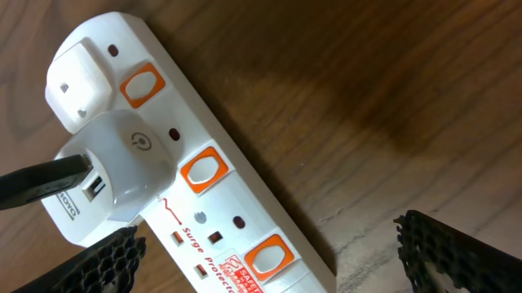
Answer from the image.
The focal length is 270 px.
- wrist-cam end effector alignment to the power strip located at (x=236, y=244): Left by 1.1 cm, down by 3.0 cm
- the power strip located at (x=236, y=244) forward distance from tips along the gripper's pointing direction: 2.8 cm
